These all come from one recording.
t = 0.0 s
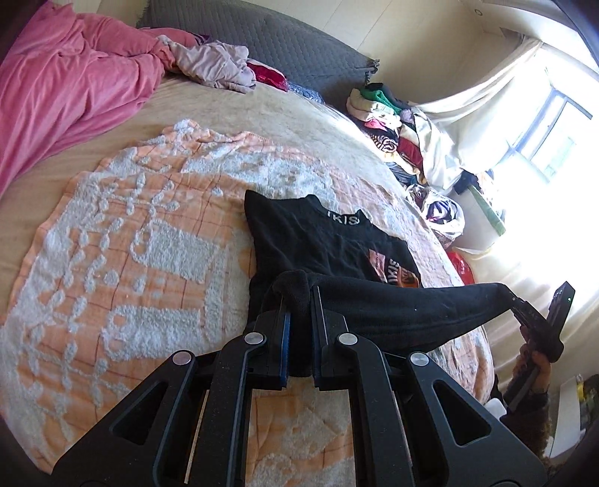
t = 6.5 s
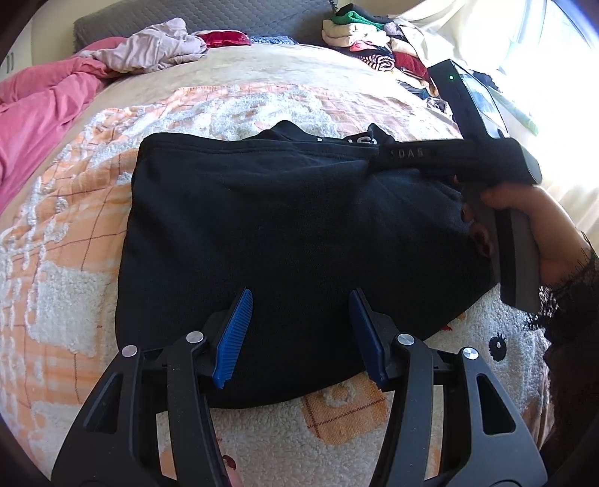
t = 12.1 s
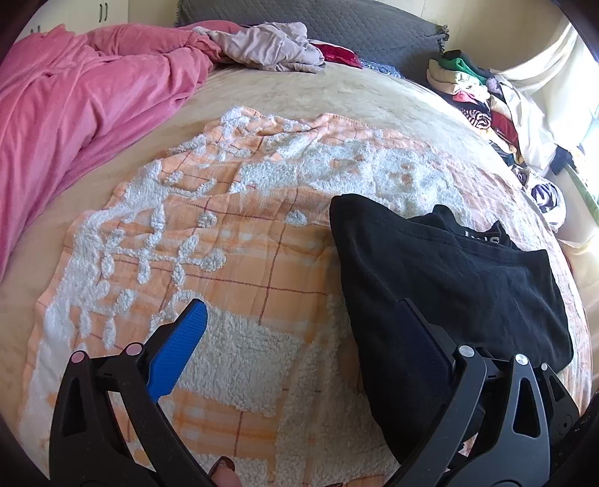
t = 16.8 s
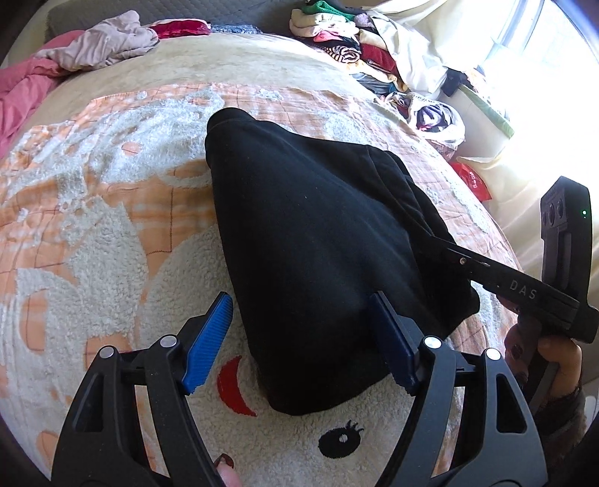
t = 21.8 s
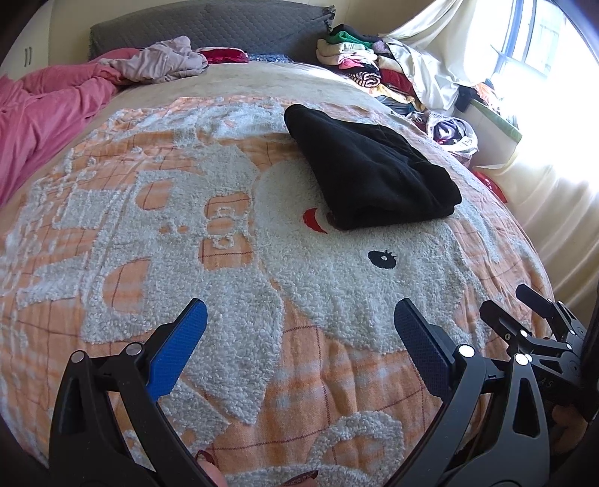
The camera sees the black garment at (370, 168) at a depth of 23.2 centimetres.
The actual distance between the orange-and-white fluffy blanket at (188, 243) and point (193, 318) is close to 11.7 centimetres.
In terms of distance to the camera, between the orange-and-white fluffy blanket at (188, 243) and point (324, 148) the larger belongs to point (324, 148).
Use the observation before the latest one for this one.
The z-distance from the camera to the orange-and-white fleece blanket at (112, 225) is 15.7 centimetres.
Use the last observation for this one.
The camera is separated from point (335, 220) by 24.9 centimetres.
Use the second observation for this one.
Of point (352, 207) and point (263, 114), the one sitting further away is point (263, 114).
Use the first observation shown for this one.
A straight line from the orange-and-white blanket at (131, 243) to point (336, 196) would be 47.2 centimetres long.
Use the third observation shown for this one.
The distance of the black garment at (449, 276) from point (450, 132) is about 68.1 centimetres.
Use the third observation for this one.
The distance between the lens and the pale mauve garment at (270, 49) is 64.3 centimetres.
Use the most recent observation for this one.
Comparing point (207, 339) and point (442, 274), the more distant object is point (442, 274).
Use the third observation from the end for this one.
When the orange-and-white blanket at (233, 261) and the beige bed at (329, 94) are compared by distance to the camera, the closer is the orange-and-white blanket.
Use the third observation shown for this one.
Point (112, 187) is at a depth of 23.4 centimetres.
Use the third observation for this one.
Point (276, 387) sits 13.3 centimetres from the camera.
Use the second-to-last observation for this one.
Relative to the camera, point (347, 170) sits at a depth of 21.1 centimetres.
